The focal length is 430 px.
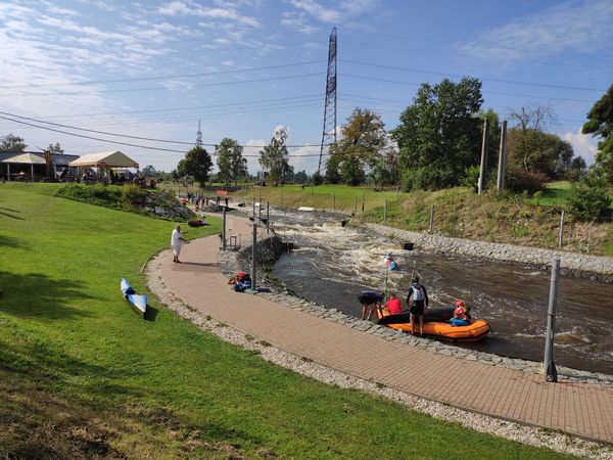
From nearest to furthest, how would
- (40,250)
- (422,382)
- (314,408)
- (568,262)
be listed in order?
(314,408)
(422,382)
(40,250)
(568,262)

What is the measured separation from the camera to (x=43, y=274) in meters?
12.2

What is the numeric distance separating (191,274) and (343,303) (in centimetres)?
566

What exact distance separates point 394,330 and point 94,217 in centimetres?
2106

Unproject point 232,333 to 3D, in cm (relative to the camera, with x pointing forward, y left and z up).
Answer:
(985, 172, -240)

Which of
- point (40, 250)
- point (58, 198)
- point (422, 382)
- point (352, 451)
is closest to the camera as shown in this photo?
point (352, 451)

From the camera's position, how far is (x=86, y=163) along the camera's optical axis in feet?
118

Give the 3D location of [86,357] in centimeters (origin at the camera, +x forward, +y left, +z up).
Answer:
(703, 364, -210)

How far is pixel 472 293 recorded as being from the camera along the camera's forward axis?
17.7m

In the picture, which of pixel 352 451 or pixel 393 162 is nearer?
pixel 352 451

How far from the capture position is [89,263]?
14.8 metres

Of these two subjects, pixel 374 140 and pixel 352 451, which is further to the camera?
pixel 374 140

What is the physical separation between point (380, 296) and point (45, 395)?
9.57 metres

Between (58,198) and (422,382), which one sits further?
(58,198)

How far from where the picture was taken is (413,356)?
9.16 meters

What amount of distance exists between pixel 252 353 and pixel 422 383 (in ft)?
11.0

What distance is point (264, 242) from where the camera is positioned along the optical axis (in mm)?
24281

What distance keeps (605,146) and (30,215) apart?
43804 mm

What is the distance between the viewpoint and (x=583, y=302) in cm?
1683

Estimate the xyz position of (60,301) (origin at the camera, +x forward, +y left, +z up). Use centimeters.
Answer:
(1002, 578, -167)

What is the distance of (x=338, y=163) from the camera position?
7706 centimetres

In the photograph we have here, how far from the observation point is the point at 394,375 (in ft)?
26.4

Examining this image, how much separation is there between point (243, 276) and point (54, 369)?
824 centimetres
